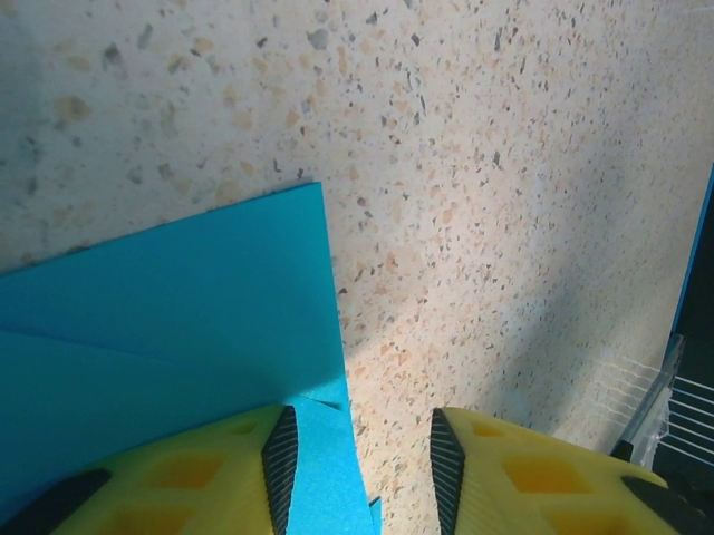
Which would the camera see as farther away: point [546, 58] or point [204, 454]?

point [546, 58]

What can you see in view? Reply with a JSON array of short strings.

["speckled beige surface", "blue paper-like sheets", "yellow gripper fingers with black ribbed tips", "thin metal wires at the right edge"]

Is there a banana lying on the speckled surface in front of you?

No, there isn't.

what depth is point [256, 519] at
Give it in centimetres.

approximately 6.7 centimetres

Depth ordering question: the point located at [167, 323] in front of point [685, 49] relative to the camera?

yes

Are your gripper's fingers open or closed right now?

They are open, with a gap between them.

Is point [449, 412] farther from the camera than point [128, 106]?

yes

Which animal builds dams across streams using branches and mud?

The beaver.

